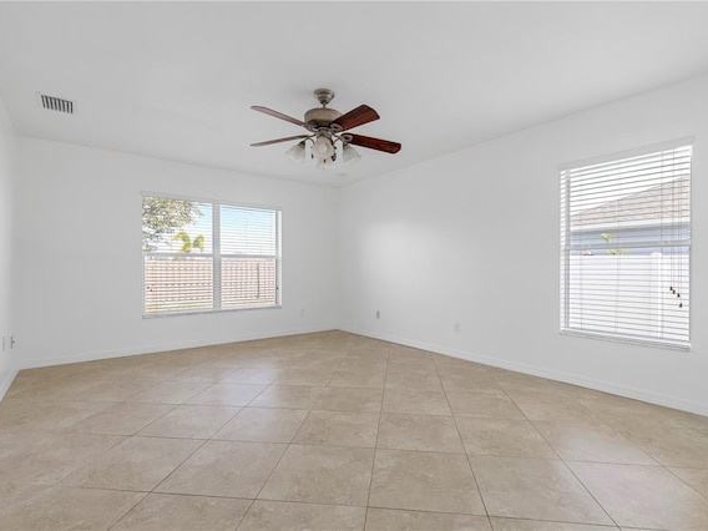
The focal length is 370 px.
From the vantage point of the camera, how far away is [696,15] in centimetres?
214

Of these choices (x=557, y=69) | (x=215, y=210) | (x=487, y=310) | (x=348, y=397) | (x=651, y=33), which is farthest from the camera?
(x=215, y=210)

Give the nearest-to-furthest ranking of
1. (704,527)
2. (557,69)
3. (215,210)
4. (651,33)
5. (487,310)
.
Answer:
1. (704,527)
2. (651,33)
3. (557,69)
4. (487,310)
5. (215,210)

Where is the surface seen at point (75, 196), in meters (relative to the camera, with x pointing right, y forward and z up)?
(-3.35, 4.53, 0.83)

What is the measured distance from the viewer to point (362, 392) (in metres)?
3.41

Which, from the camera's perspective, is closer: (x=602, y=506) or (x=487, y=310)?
(x=602, y=506)

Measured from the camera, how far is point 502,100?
324 cm

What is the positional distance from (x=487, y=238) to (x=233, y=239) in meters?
3.73

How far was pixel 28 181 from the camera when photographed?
428 cm

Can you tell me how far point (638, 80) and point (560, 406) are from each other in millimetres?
2678

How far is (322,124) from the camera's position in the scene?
300 cm

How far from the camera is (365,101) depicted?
3.23 m

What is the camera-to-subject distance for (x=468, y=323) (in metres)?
4.54

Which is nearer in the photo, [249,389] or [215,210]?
[249,389]

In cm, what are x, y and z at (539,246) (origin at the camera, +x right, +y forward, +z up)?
(195, 385, 20)

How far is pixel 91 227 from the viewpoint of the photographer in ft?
15.2

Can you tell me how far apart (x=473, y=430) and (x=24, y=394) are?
3866 millimetres

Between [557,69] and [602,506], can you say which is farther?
[557,69]

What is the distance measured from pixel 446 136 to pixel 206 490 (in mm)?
3875

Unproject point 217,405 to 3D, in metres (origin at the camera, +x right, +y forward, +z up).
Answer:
(-1.12, 3.08, -1.16)

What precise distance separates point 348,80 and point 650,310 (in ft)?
10.4

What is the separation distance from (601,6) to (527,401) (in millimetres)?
2827

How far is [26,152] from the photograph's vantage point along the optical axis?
4260mm
